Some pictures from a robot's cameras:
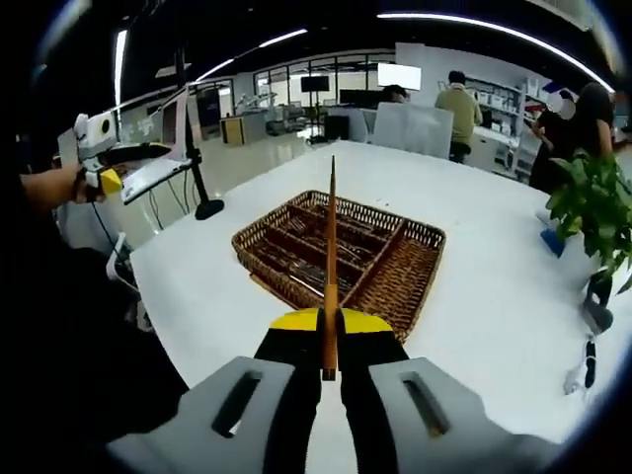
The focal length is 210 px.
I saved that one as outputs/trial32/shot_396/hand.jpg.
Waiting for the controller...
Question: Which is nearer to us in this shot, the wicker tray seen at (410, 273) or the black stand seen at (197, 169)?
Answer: wicker tray

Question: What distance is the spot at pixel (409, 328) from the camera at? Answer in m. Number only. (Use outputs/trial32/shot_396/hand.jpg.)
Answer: 0.215

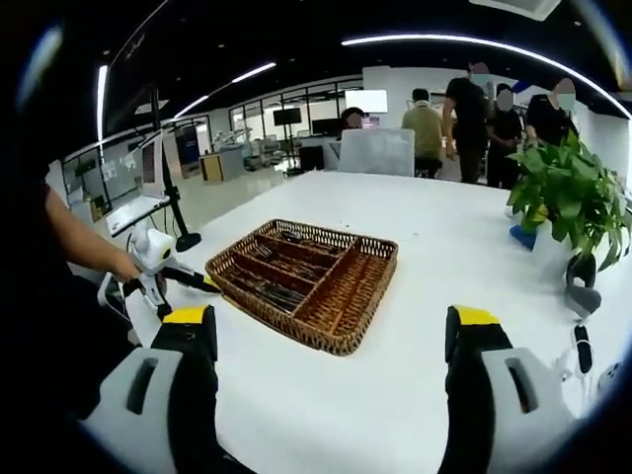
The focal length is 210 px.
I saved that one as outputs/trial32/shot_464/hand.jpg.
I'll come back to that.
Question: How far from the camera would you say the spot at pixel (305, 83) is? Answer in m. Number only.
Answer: 5.205

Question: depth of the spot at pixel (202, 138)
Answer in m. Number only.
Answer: 5.394

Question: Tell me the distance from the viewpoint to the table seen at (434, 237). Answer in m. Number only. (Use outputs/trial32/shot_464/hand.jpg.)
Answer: 0.499

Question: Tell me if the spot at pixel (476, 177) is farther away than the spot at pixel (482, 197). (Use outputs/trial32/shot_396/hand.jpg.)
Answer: Yep.

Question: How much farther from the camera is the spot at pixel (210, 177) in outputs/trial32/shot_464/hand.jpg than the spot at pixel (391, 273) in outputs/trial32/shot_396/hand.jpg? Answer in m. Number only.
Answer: 4.569

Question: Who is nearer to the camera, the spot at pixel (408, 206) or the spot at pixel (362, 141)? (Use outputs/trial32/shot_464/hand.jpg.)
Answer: spot at pixel (408, 206)

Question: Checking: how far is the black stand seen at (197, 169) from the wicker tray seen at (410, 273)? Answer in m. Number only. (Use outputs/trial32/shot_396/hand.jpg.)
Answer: 0.830

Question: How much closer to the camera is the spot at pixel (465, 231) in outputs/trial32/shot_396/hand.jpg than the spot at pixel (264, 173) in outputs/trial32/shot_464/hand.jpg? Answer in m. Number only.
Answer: 4.707

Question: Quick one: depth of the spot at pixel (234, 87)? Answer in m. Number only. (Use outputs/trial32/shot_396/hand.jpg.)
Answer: 5.173

